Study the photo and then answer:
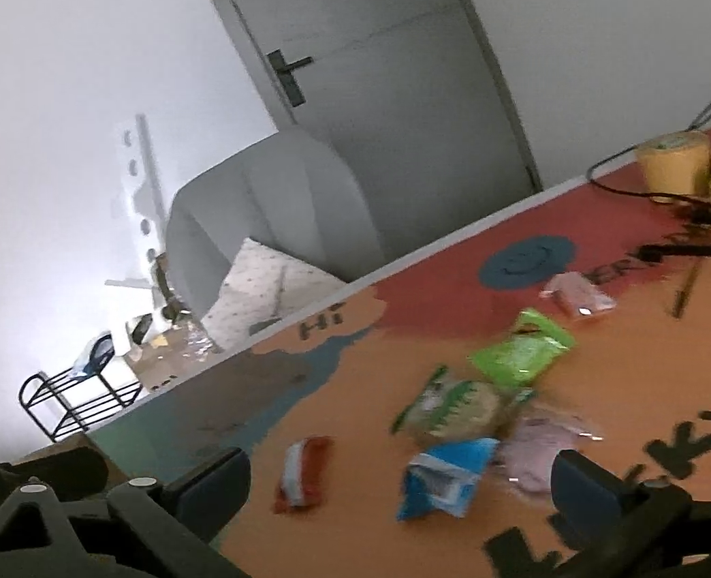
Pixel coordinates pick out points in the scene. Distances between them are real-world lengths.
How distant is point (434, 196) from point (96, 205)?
138.5 cm

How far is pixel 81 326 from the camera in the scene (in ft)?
6.79

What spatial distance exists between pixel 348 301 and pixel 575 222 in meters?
0.26

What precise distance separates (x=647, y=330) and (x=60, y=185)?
2152 mm

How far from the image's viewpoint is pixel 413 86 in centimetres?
184.8

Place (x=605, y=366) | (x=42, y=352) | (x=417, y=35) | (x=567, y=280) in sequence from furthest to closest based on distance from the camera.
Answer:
(x=42, y=352) → (x=417, y=35) → (x=567, y=280) → (x=605, y=366)

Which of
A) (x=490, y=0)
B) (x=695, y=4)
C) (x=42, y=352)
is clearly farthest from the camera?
(x=42, y=352)

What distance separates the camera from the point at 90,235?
1.93 metres

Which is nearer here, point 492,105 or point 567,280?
point 567,280

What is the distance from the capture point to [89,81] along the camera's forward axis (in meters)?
1.71

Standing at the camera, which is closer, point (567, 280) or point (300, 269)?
point (567, 280)

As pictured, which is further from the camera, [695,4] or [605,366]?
[695,4]

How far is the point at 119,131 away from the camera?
1.80 metres

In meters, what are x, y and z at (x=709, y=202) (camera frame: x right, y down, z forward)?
(0.302, -0.082, 0.360)

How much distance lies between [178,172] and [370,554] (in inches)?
73.44

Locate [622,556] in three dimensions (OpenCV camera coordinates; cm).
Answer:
(3.8, 3.8, 5.9)

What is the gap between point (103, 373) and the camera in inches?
76.36

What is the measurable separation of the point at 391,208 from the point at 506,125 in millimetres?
582

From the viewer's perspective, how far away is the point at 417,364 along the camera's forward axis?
1.314 ft

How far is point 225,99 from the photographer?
1805 millimetres

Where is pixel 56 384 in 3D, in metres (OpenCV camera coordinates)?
(-1.486, 0.432, 2.172)

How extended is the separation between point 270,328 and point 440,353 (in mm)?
260

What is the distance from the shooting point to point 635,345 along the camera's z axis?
0.30 meters
